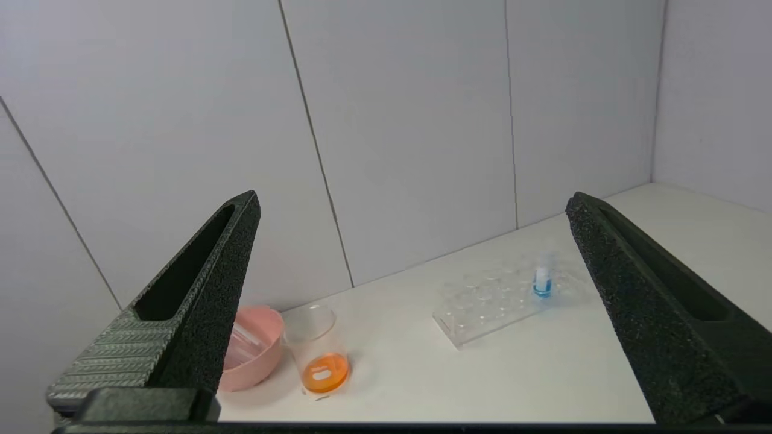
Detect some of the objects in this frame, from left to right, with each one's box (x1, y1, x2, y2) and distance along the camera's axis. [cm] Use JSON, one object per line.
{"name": "pink bowl", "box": [219, 306, 284, 392], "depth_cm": 66.6}
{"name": "clear plastic cup", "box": [284, 305, 350, 394], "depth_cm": 65.8}

